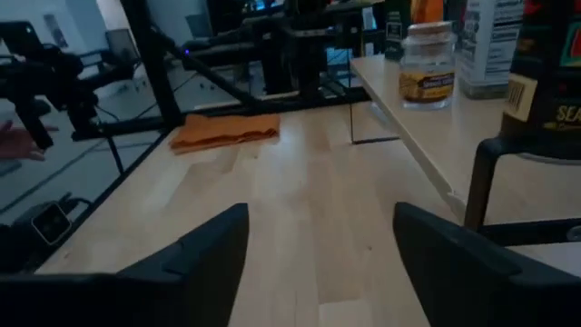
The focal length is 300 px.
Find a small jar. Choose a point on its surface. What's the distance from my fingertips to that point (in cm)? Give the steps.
Where the fingertips would meet: pixel (322, 215), depth ≈ 10.9 cm
Small jar: pixel (427, 64), depth ≈ 21.9 cm
Forward = object depth - fingertip depth = 21.9 - 10.9 = 11.0 cm
Right of the fingertips ≈ 9.0 cm
Down from the fingertips ≈ -9.4 cm
Straight-line distance = sqrt(forward^2 + right^2 + down^2) = sqrt(11.0^2 + 9.0^2 + (-9.4)^2) = 17.0 cm
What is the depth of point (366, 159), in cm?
47.5
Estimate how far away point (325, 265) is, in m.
0.297
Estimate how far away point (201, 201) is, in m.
0.434
